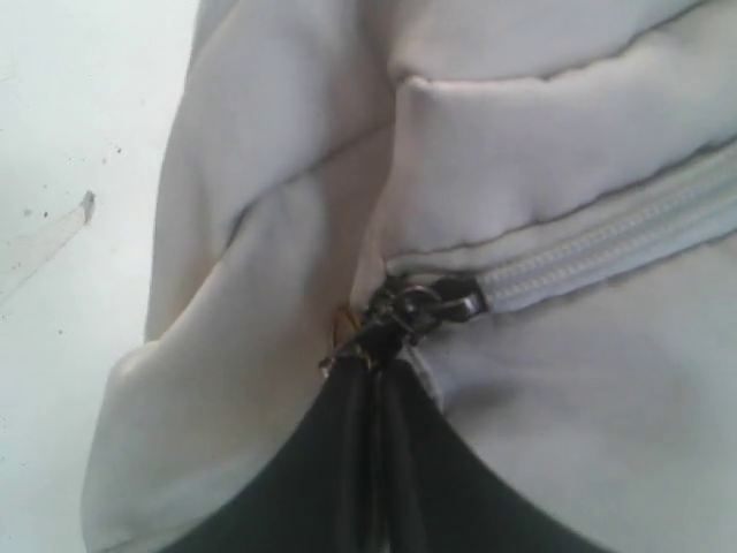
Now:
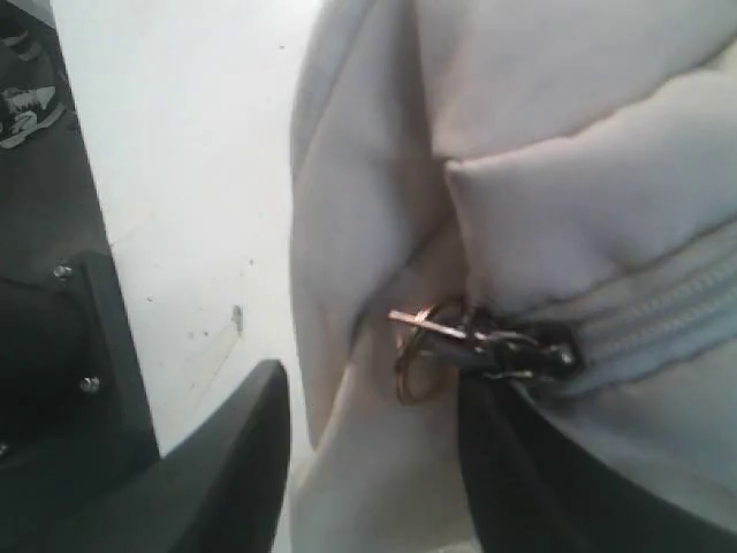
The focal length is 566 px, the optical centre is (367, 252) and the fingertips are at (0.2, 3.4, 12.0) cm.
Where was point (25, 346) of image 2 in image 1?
out of view
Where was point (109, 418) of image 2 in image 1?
out of view
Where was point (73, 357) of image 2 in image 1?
out of view
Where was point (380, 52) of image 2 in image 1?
out of view
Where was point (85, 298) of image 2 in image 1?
out of view
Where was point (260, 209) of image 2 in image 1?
[141, 97]
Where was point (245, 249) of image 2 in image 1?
[115, 137]
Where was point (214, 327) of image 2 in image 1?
[58, 209]
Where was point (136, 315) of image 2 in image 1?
out of view
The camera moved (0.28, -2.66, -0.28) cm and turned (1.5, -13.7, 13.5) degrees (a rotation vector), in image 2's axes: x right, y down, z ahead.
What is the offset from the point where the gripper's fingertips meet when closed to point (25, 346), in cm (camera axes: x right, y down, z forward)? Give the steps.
Match in image 1: out of view, so can't triangulate
Depth by eye ≈ 28.5 cm
Right of the camera ≈ -17.0 cm
Down from the camera ≈ 4.7 cm
From the fingertips = (right, down, depth) − fingertips = (-17.0, 4.7, 28.5) − (0.2, 3.4, 12.0) = (-17.2, 1.3, 16.5) cm
Between the fingers? no
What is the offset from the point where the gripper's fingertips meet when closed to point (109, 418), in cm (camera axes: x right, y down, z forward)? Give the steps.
Match in image 1: out of view, so can't triangulate
Depth by eye ≈ 30.4 cm
Right of the camera ≈ -13.6 cm
Down from the camera ≈ 8.8 cm
From the fingertips = (right, down, depth) − fingertips = (-13.6, 8.8, 30.4) − (0.2, 3.4, 12.0) = (-13.8, 5.4, 18.4) cm
Between the fingers? no
